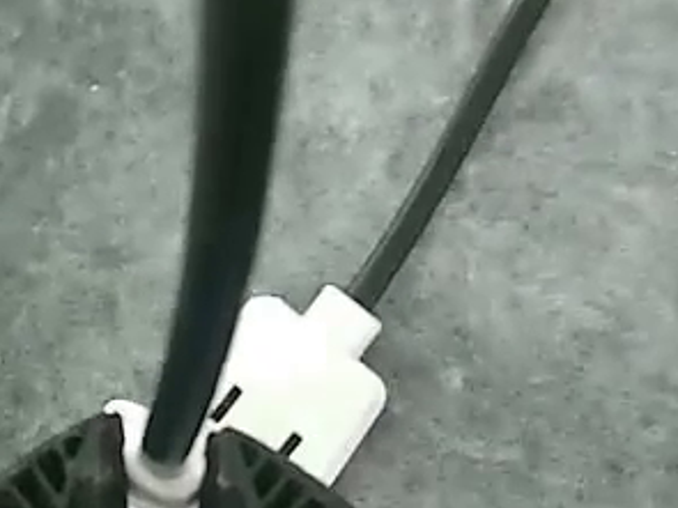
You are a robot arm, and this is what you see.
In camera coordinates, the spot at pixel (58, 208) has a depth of 179 millimeters.
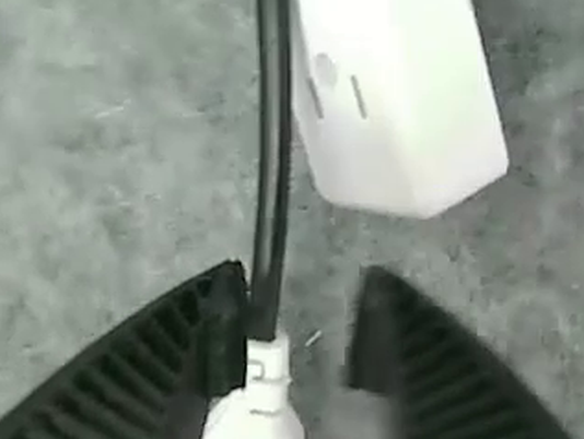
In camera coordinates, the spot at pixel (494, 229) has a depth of 164 millimeters.
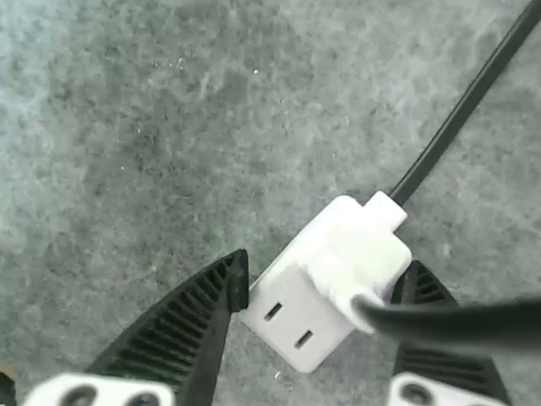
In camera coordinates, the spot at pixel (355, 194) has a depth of 134 millimeters.
